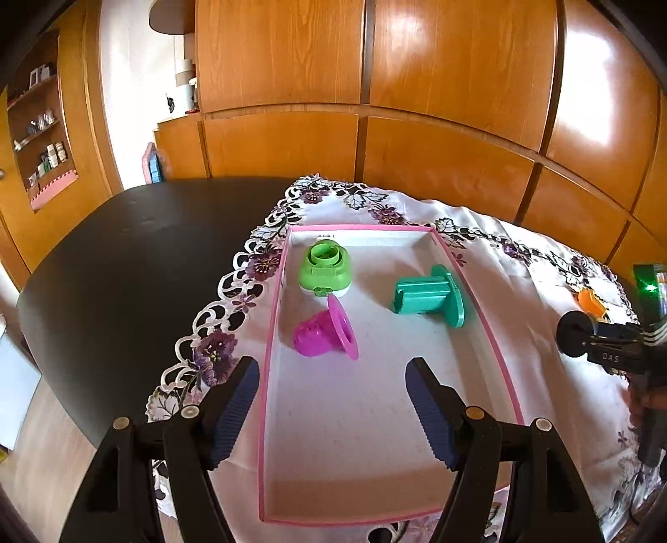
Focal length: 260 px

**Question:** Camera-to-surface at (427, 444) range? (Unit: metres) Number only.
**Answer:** 0.158

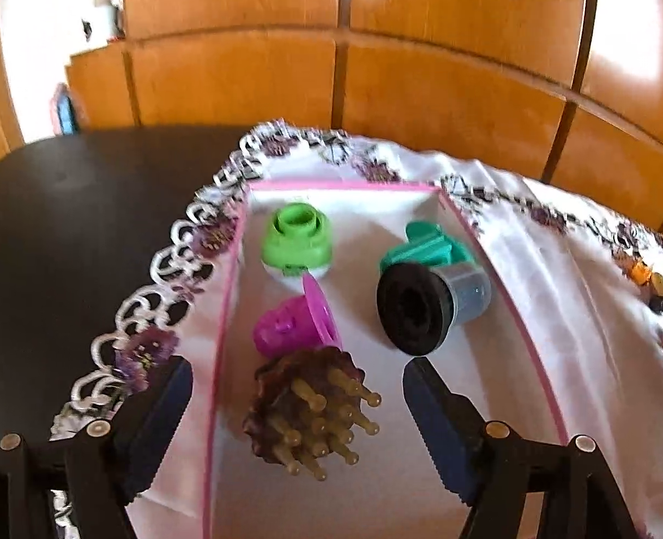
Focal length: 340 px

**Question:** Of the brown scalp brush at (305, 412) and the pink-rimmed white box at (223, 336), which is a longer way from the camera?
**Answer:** pink-rimmed white box

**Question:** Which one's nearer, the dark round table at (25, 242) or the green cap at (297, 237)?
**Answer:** green cap

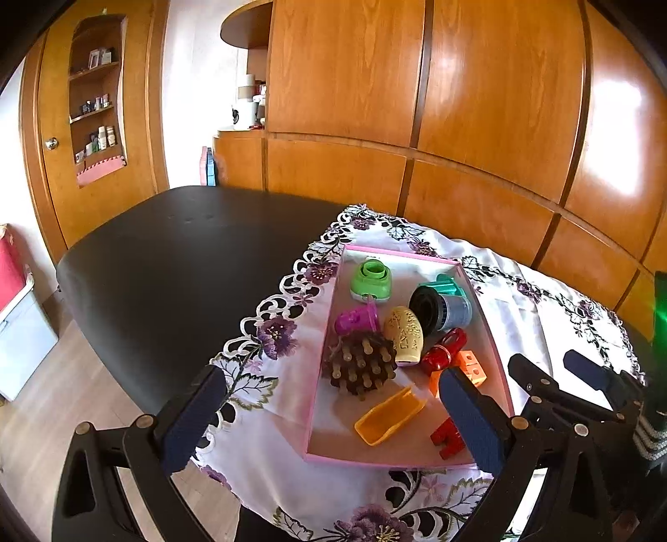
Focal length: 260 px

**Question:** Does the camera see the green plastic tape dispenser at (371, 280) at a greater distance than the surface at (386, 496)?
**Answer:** yes

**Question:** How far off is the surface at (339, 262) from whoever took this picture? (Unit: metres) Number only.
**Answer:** 0.342

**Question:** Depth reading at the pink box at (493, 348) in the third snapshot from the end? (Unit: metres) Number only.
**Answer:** 0.187

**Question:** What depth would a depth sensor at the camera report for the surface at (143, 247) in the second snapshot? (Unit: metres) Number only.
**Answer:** 0.267

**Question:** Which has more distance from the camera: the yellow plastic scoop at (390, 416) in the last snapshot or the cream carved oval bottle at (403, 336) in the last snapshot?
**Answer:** cream carved oval bottle

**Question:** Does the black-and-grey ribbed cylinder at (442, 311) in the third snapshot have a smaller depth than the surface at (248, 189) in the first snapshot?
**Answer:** yes

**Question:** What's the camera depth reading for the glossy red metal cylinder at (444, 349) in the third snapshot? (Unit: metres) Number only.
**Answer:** 0.238

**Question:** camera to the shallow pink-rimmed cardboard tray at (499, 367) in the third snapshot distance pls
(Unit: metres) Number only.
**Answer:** 0.222

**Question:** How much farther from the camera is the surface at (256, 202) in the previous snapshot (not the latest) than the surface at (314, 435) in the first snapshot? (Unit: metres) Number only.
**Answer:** 0.128

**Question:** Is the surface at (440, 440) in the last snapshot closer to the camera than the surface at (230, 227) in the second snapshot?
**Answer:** yes

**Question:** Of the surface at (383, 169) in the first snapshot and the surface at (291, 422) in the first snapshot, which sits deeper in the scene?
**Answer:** surface at (383, 169) in the first snapshot

